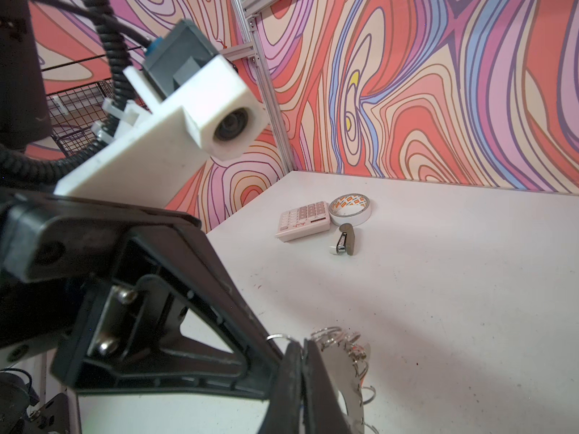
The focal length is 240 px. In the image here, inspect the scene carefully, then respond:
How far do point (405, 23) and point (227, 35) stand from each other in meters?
0.475

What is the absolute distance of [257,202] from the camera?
754mm

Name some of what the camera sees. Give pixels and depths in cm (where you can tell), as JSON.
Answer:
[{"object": "disc", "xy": [335, 371]}, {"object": "tape roll", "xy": [350, 210], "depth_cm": 53.0}, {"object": "calculator", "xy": [303, 221], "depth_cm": 53.1}, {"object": "small metal clipper", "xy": [344, 242], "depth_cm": 44.7}]

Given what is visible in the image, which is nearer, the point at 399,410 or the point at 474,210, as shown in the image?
the point at 399,410

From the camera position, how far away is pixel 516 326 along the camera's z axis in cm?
26.9

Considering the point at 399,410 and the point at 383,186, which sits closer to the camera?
the point at 399,410

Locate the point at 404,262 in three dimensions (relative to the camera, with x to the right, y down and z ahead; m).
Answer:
(0.189, 0.070, 0.391)

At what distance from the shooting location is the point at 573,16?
332 millimetres

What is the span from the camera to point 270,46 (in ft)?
2.371

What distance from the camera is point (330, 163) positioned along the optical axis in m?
0.786

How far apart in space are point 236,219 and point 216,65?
2.035 ft

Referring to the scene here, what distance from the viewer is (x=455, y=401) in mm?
236

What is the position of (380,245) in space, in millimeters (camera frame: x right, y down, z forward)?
(166, 49, 438)

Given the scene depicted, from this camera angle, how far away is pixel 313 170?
0.856 m

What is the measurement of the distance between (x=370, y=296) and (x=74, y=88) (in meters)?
0.652

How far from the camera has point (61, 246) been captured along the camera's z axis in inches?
3.20

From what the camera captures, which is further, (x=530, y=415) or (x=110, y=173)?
(x=530, y=415)

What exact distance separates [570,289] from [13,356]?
1.574 ft
